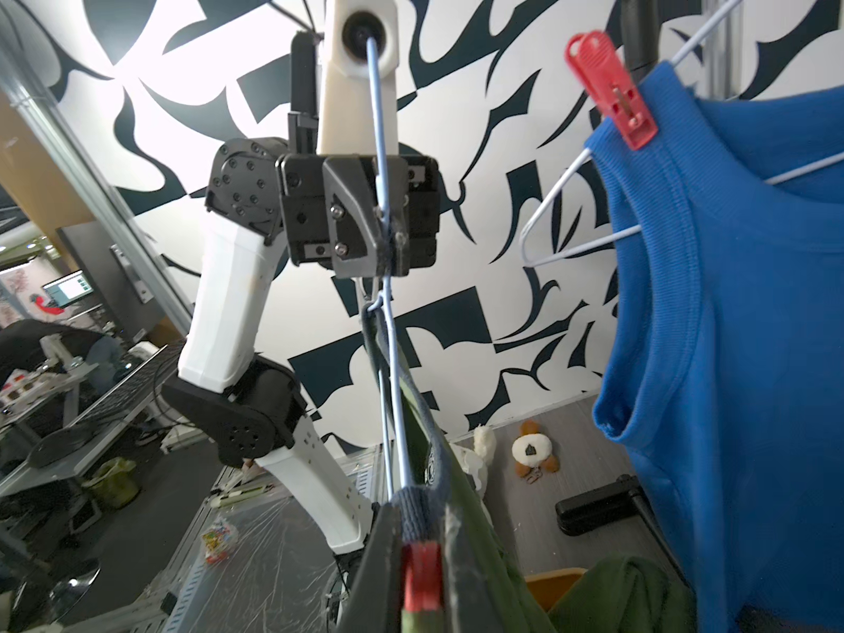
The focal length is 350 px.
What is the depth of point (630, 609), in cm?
36.0
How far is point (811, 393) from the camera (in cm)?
22.2
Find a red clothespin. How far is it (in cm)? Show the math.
Location: (591, 56)
Opposite edges: (577, 34), (649, 140)
Size in pixels = sqrt((649 - 577)^2 + (140 - 34)^2) = 128 px
Physical size: about 5.6 cm
Distance from the camera = focal length * physical size / size in pixels = 350 * 5.6 / 128 = 15.3 cm
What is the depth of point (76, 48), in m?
0.524
